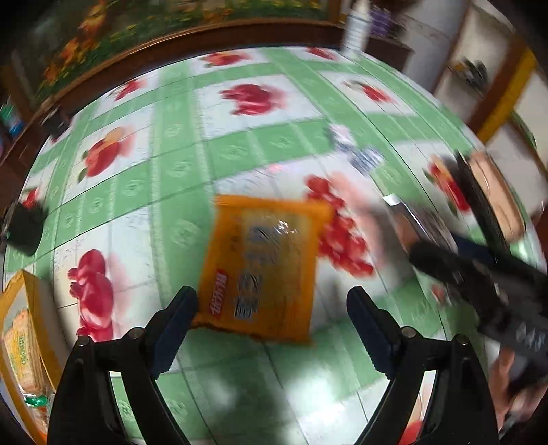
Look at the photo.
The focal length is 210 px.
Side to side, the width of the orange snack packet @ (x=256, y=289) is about 7.2 centimetres.
